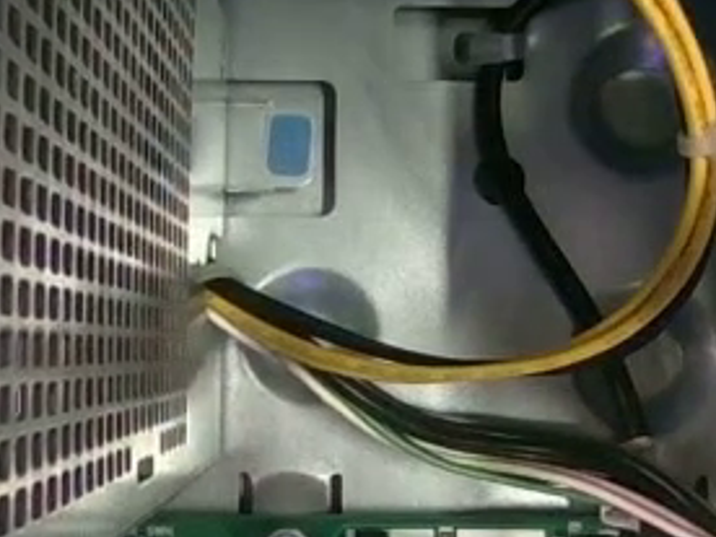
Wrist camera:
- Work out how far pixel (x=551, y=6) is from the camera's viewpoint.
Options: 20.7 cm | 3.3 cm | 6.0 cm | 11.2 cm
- 20.7 cm
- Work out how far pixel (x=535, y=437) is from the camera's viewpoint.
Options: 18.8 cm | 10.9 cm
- 18.8 cm
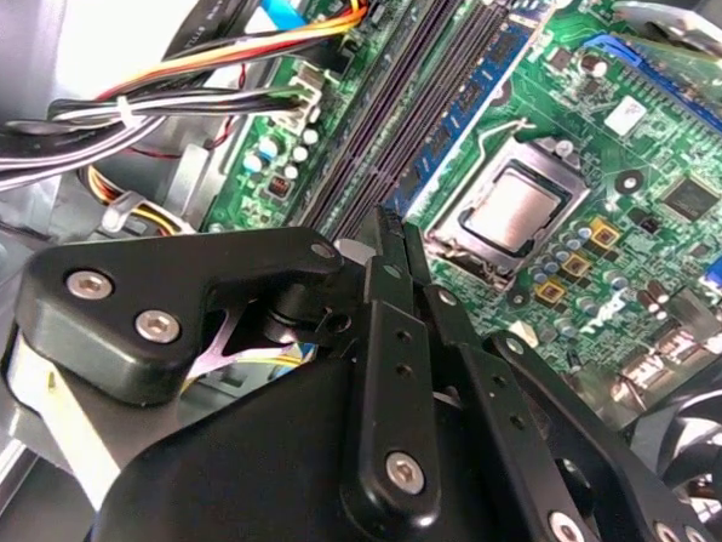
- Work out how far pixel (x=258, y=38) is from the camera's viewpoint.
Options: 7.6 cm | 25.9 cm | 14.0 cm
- 14.0 cm
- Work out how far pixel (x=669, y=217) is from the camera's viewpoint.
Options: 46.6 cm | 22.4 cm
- 22.4 cm
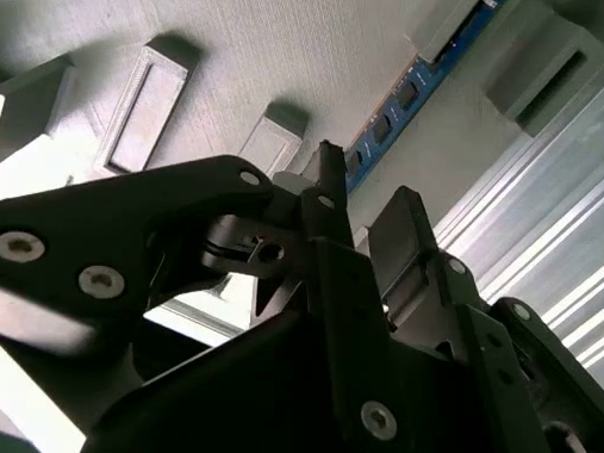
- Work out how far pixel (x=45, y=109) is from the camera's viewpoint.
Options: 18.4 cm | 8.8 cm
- 18.4 cm
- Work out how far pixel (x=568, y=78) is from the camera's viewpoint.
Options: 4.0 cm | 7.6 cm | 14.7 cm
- 14.7 cm
